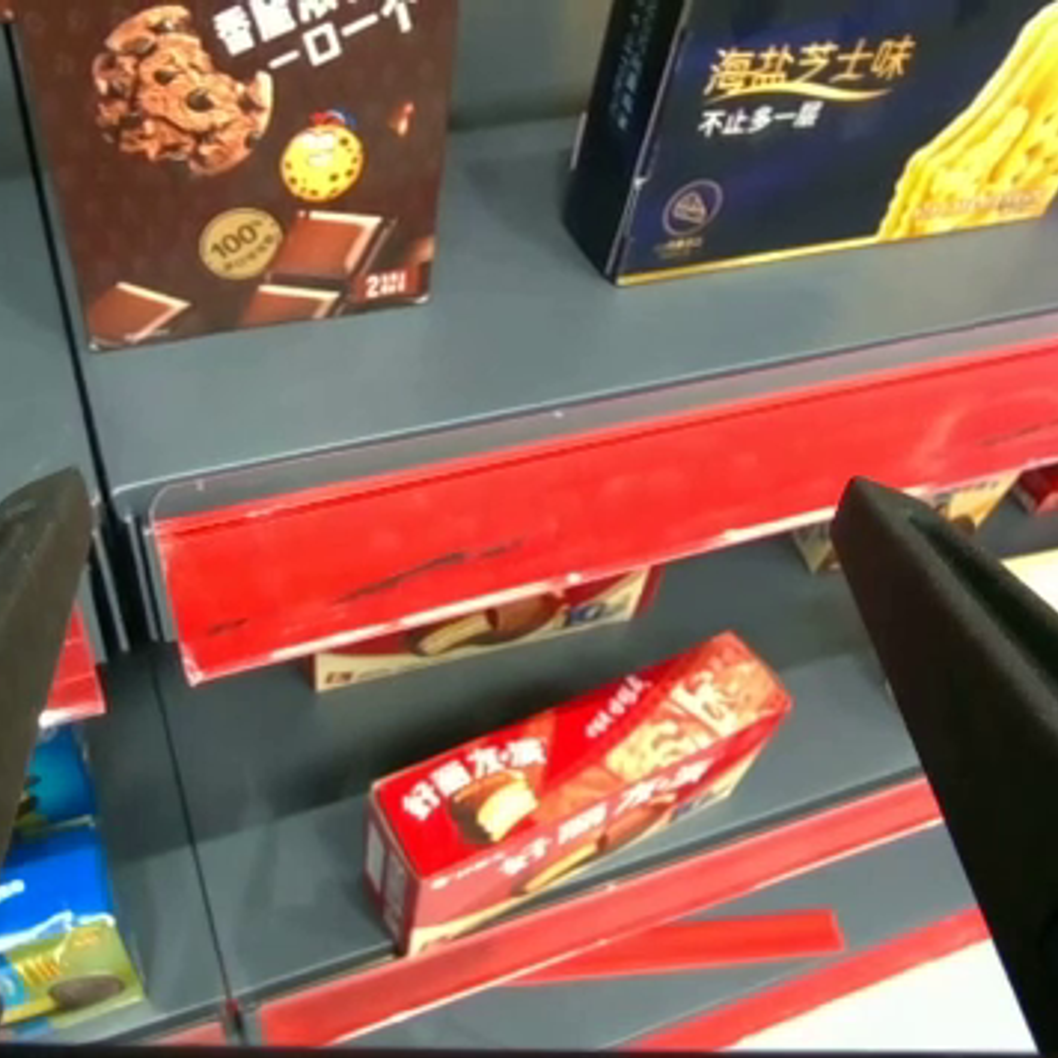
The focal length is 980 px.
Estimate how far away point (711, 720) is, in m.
0.502
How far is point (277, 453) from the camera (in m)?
0.204
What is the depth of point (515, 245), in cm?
25.2
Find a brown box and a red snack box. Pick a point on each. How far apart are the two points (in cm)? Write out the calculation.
Brown box: pixel (242, 117), depth ≈ 19.0 cm
Red snack box: pixel (500, 815), depth ≈ 46.5 cm
Gap across the image ≈ 23.0 cm
Depth gap = 46.5 − 19.0 = 27.5 cm
Straight-line distance = √(gap across the image² + depth gap²) = √(23.0² + 27.5²) = 35.9 cm
